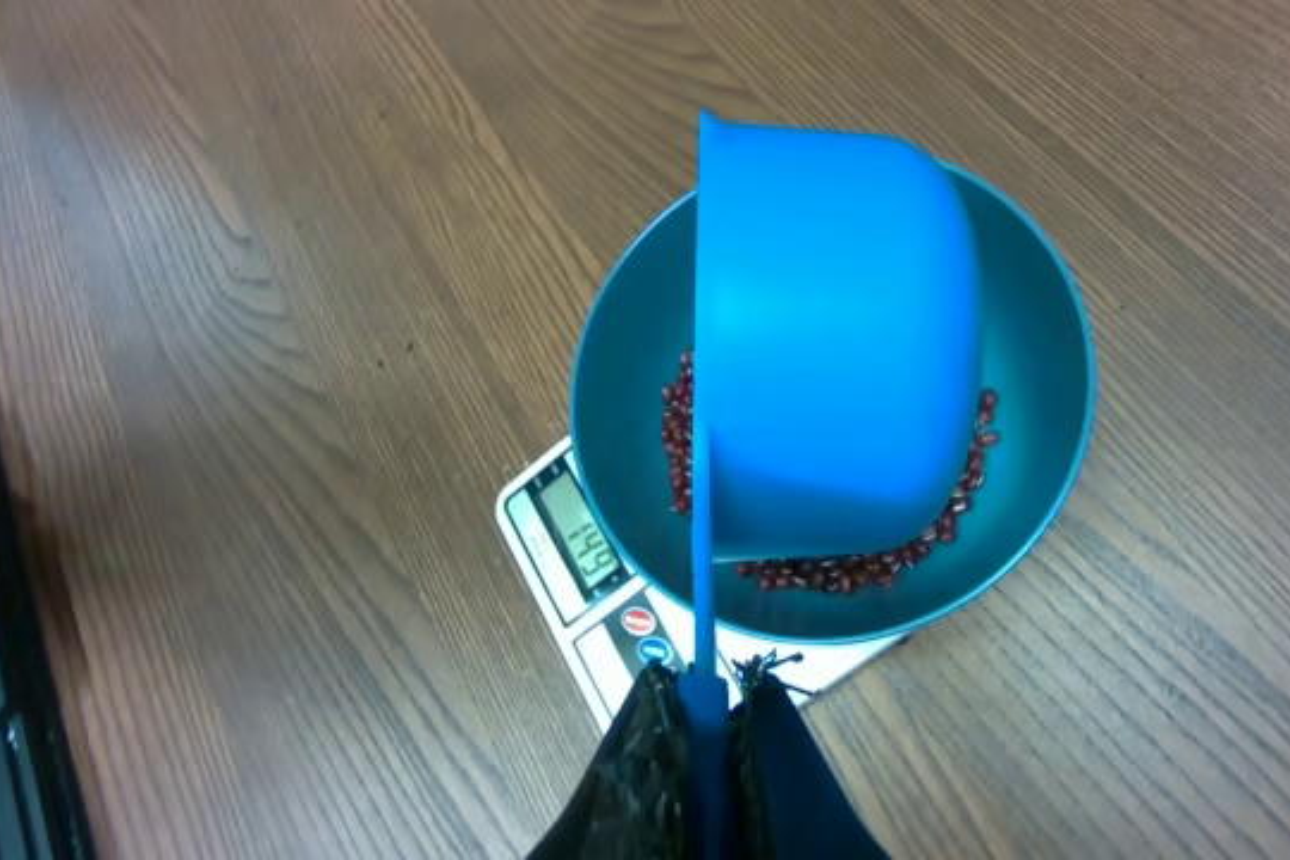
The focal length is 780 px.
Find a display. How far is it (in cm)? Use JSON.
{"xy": [576, 538], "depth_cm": 34.6}
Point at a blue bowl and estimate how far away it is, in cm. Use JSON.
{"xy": [1037, 342], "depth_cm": 25.8}
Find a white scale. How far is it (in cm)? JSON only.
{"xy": [619, 624], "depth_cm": 32.8}
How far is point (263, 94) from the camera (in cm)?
51.2
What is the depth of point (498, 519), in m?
0.361
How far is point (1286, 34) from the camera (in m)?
0.349
